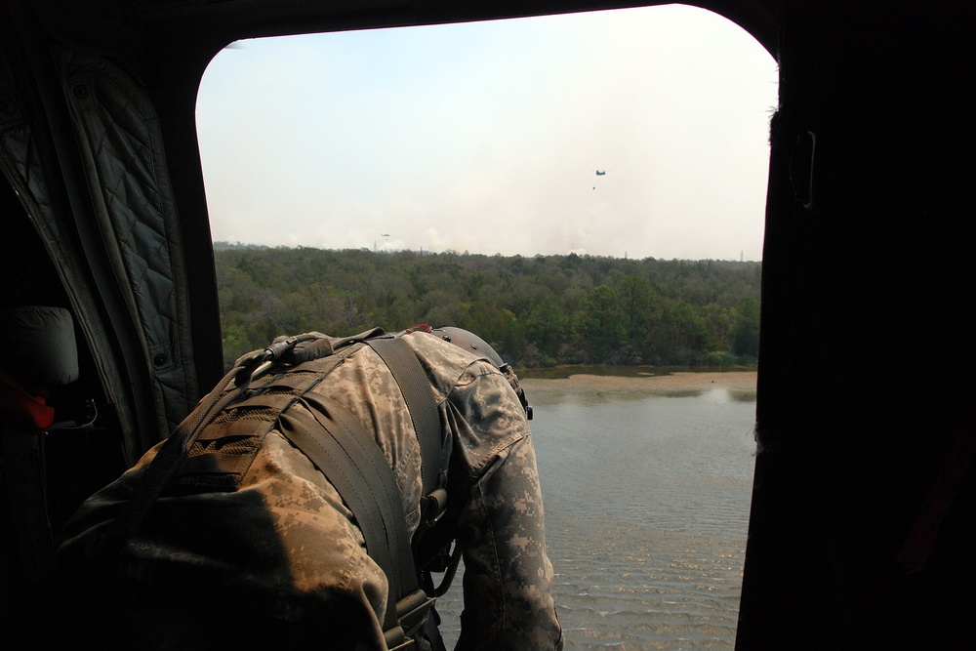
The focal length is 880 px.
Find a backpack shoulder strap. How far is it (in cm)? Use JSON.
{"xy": [415, 405], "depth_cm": 144.8}
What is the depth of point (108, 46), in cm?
193.4
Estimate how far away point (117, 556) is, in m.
1.11
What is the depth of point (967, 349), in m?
1.09
